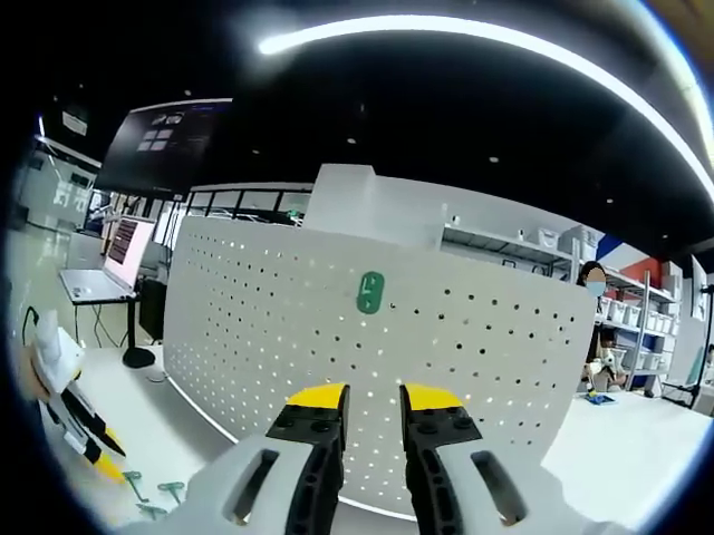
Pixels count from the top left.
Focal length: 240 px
Prompt: The green hook at (370, 292) — depth (inches)? Reply in plain English.
Response: Somewhere near 9.8 inches.

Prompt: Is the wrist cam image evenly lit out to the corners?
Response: No, the corners go dark from the fisheye vignetting.

Prompt: Order the spot at (268, 382) and the pegboard at (469, 357) by distance to the camera: which is closest? Reply in plain English.
Response: The pegboard at (469, 357) is closer to the camera.

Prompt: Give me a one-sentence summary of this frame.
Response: A fisheye view from a gripper facing a perforated board on a white table, with a laptop, a big screen and storage shelves in the room behind.

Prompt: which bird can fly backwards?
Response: The hummingbird

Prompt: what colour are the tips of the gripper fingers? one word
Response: Yellow

Prompt: I'd like to know the distance between the spot at (358, 249) and the pegboard at (469, 357). Measure in inches. Reply in plain English.
Response: Around 6.5 inches.

